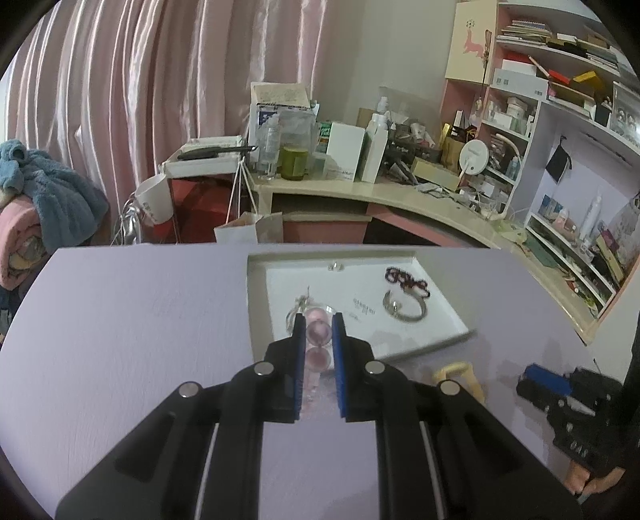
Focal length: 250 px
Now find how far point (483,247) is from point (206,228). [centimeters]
About 88.8 cm.
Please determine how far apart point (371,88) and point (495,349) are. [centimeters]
About 109.5 cm.
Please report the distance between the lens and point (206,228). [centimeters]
About 65.1 cm.
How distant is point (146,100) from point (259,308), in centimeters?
About 90.7 cm.
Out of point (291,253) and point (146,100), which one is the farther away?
Point (146,100).
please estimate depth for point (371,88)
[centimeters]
About 89.3 cm.
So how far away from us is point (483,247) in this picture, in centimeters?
About 70.6 cm.
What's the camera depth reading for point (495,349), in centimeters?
About 29.7 cm.
